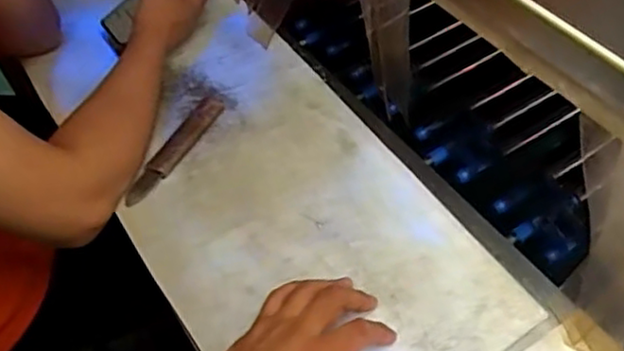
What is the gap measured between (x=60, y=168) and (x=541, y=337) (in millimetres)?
459

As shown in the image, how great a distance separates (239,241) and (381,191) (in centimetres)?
15.1

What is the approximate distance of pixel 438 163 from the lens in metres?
0.79

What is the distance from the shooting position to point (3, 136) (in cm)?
61.8

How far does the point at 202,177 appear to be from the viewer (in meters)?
0.75

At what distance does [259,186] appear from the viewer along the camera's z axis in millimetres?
729

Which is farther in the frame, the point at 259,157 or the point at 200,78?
the point at 200,78

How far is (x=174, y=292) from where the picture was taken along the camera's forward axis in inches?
25.54

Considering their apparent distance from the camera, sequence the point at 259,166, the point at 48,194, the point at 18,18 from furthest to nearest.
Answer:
1. the point at 18,18
2. the point at 259,166
3. the point at 48,194

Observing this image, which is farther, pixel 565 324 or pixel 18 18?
pixel 18 18

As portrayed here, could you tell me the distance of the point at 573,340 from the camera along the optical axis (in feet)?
1.87

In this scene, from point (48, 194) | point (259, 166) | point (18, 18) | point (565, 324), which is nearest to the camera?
point (565, 324)

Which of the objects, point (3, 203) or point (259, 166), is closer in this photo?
point (3, 203)

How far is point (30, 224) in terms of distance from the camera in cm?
65.2

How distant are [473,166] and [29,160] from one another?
462mm

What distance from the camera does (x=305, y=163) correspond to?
746 mm

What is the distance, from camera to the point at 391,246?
2.163ft

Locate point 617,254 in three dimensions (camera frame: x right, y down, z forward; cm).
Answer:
(24.4, 6.3, 53.5)

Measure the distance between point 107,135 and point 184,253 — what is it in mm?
141

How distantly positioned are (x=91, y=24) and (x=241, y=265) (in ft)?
1.49

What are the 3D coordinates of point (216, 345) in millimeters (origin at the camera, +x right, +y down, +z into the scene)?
(-83, 150, 612)

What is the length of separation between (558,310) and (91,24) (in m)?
0.69

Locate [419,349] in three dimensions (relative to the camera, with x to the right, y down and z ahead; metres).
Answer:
(0.092, 0.150, 0.586)
